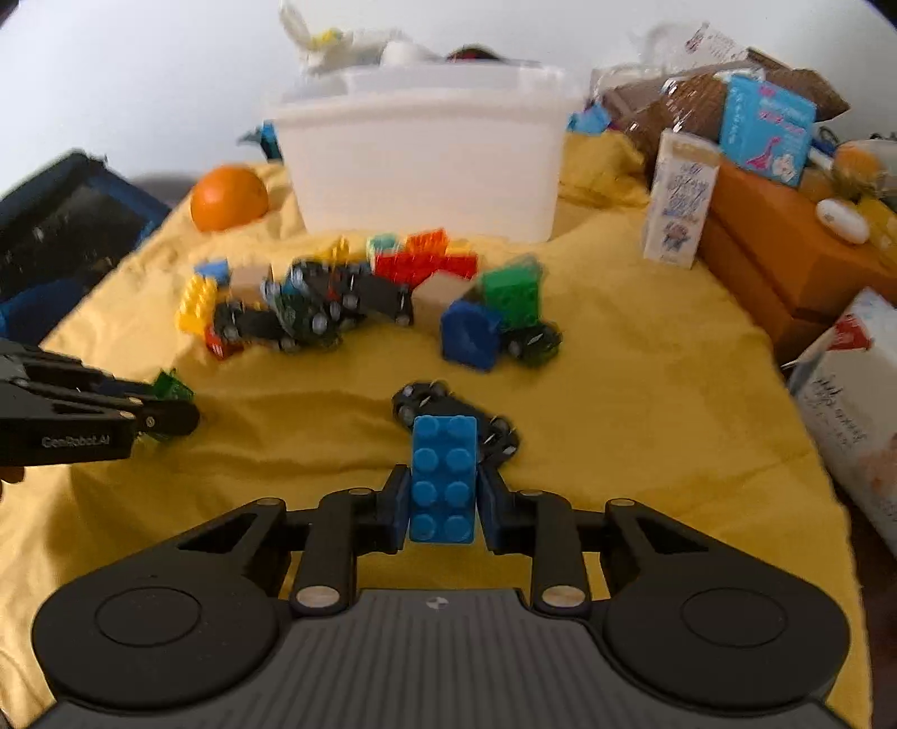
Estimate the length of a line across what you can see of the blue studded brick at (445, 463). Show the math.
True span: about 4.1 cm
Edges: (443, 543), (447, 415)
Span in the image = sqrt((447 - 443)^2 + (543 - 415)^2) = 128 px
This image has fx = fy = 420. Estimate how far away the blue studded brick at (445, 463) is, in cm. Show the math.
Distance from the camera = focal length * true span / span in the image = 420 * 4.1 / 128 = 13.5 cm
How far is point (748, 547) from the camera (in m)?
0.147
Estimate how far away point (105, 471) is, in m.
0.175
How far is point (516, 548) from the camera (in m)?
0.093
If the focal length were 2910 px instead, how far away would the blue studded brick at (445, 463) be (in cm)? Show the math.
Distance from the camera = focal length * true span / span in the image = 2910 * 4.1 / 128 = 93.2 cm
